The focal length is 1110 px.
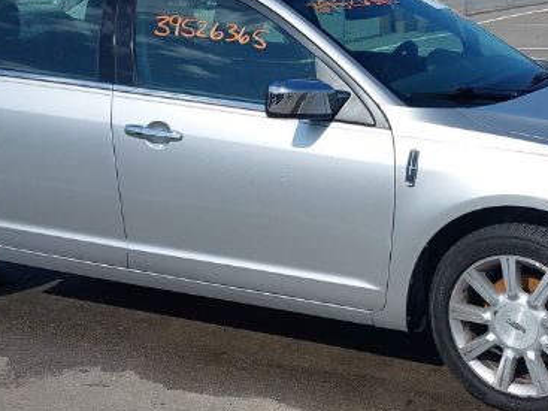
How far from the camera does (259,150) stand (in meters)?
4.34

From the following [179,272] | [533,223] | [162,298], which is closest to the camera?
[533,223]

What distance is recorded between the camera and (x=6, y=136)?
5016 mm

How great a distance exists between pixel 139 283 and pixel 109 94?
83 centimetres

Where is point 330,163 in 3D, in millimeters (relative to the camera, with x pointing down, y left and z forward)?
(-159, -216, 4190)

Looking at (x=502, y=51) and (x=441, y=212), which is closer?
(x=441, y=212)

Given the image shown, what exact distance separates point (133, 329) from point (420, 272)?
5.26 ft

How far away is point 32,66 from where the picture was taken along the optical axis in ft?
16.5

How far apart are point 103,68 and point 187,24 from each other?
0.43 metres

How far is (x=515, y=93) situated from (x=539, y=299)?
39.6 inches

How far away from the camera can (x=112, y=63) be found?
4.82 meters

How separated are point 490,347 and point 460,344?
0.11 meters

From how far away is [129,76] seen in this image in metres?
4.76

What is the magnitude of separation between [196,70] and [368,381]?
57.6 inches

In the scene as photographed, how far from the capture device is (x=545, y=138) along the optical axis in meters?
3.91

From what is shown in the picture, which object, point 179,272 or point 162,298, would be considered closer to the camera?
point 179,272

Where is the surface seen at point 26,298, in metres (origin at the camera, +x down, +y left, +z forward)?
(0.47, 1.26, 5.68)

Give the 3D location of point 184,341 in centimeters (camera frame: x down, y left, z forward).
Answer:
(61, 40, 498)

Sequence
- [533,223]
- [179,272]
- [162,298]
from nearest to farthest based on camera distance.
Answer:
[533,223] < [179,272] < [162,298]

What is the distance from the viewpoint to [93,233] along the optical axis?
489 centimetres

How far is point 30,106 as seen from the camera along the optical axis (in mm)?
4932

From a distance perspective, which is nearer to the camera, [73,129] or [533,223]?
[533,223]

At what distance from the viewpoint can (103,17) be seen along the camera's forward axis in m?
4.89
